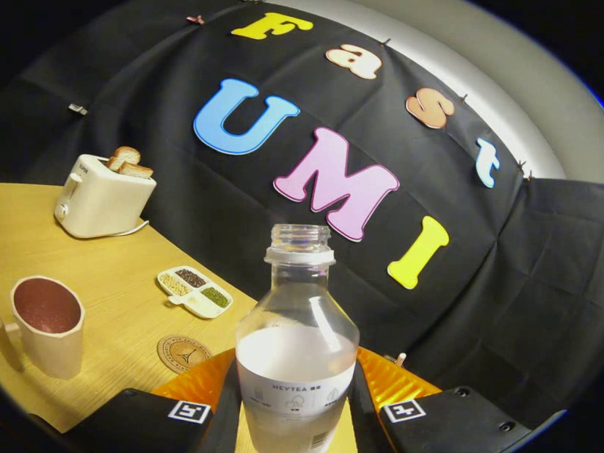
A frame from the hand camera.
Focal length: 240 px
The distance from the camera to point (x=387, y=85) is 29.5 inches.
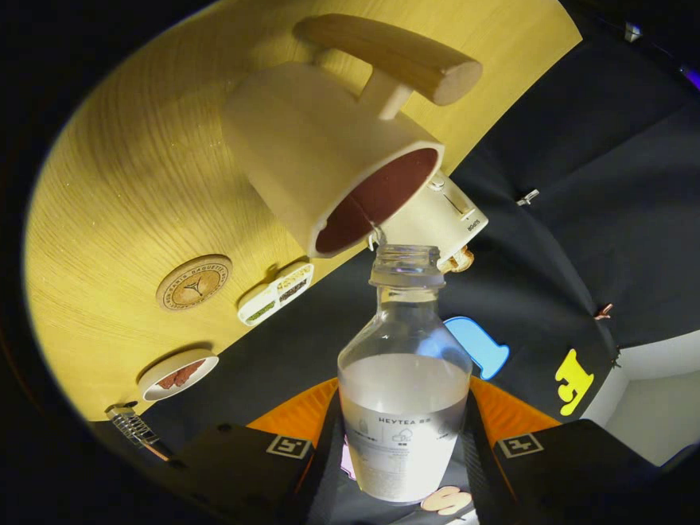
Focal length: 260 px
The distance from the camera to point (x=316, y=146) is 2.9 inches.
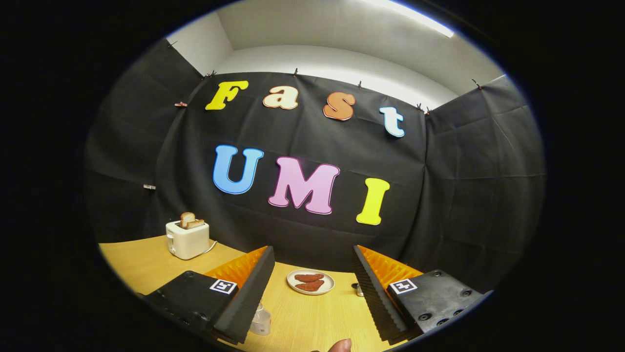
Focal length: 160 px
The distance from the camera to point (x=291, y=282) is 20.4 inches.
